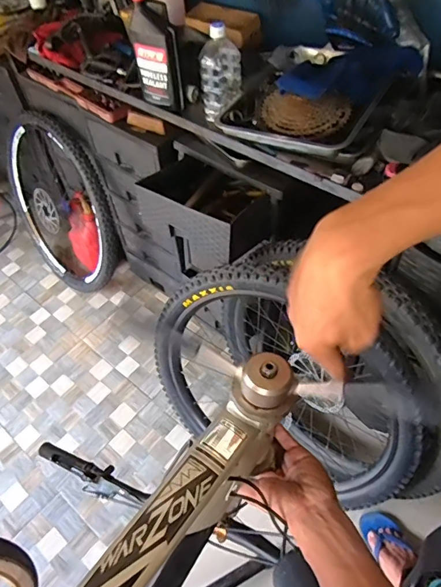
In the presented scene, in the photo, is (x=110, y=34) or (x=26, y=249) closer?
(x=110, y=34)

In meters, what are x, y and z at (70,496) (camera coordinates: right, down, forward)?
(-0.465, 0.629, 1.377)

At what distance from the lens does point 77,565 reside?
4.098ft

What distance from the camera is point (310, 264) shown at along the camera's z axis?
0.341 meters

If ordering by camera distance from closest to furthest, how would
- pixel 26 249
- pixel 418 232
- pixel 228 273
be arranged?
pixel 418 232
pixel 228 273
pixel 26 249

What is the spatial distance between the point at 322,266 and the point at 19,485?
1.427m

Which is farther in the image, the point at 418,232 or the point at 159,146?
the point at 159,146

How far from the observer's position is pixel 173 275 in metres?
1.687

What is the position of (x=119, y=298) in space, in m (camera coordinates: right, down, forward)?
(-0.422, 0.020, 1.856)

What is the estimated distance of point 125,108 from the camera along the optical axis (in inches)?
49.52

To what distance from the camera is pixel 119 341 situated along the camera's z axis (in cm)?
170.8

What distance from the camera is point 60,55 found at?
1.280 meters

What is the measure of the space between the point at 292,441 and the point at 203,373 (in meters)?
1.040

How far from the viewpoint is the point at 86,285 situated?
1.789m

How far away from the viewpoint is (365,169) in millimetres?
883

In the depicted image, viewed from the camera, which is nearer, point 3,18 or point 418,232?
point 418,232

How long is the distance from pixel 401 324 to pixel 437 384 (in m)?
0.139

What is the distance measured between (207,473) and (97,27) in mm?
1314

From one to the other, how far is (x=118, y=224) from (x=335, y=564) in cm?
143.3

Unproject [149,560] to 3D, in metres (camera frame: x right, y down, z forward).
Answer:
(-0.060, 0.223, 0.372)

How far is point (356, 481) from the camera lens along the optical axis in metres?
1.074

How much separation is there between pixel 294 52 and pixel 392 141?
0.440 meters

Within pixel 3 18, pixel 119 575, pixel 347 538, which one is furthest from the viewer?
pixel 3 18
